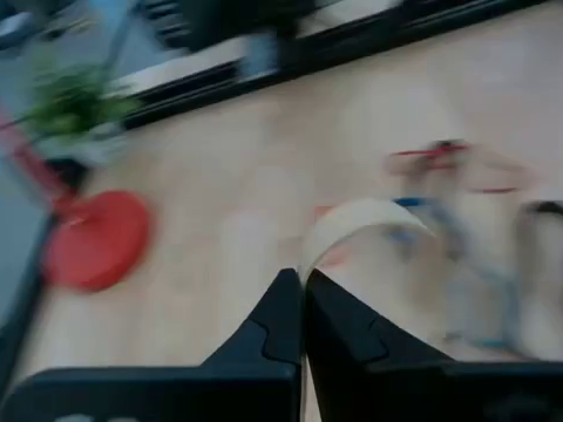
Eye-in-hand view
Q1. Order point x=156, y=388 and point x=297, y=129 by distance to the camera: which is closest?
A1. Of point x=156, y=388 and point x=297, y=129, the one in front from the camera's view is point x=156, y=388.

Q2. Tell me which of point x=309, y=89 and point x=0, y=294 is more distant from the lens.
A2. As for point x=309, y=89 and point x=0, y=294, the farther away is point x=0, y=294.

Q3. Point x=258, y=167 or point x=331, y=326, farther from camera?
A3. Comparing point x=331, y=326 and point x=258, y=167, the more distant object is point x=258, y=167.

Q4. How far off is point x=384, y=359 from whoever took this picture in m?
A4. In camera coordinates, point x=384, y=359 has a depth of 0.059 m.

